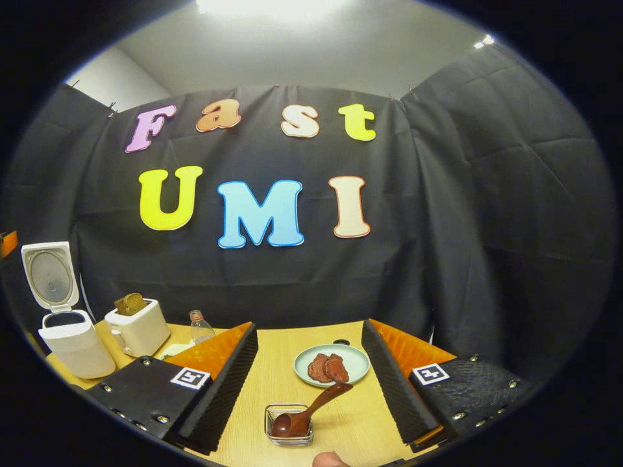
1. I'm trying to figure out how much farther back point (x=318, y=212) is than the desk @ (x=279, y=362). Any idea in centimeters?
37.9 cm
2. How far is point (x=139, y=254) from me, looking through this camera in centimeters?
68.1 cm
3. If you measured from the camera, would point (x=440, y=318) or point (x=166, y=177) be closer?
point (x=440, y=318)
